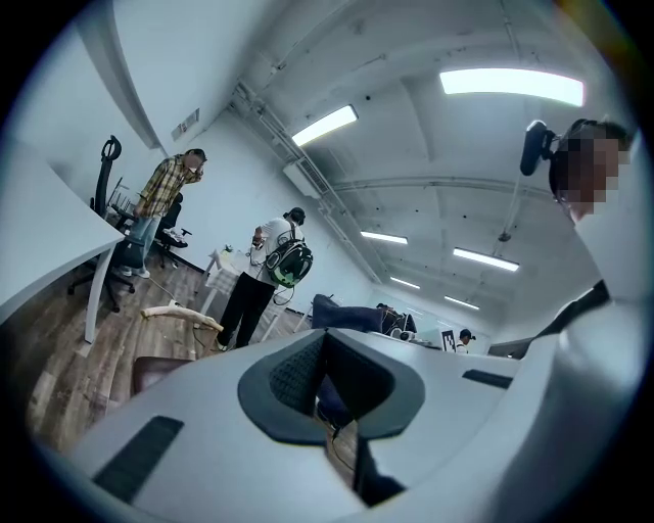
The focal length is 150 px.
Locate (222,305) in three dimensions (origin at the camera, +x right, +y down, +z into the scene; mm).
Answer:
(-1629, 783, 2165)

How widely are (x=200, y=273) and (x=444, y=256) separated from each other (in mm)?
6094

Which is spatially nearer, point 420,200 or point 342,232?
point 420,200

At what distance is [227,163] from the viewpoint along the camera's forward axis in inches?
96.31

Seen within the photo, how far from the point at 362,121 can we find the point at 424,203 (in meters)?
2.025

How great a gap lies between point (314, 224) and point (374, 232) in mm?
1594

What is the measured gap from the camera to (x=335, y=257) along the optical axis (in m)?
4.860

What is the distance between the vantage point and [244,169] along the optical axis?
2684 mm

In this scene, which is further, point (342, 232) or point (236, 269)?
point (342, 232)

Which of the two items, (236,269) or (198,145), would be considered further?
(198,145)

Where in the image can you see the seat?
(154, 373)

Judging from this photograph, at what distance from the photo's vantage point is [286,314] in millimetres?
3887

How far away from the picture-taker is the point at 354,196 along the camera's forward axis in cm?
383.4

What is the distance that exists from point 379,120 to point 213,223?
3.354 metres

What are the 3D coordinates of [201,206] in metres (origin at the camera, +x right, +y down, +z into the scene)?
(-2.280, -0.951, 2.375)

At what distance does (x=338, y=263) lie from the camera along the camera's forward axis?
16.361 feet

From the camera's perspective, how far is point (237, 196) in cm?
276.2

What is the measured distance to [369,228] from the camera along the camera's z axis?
4.630m
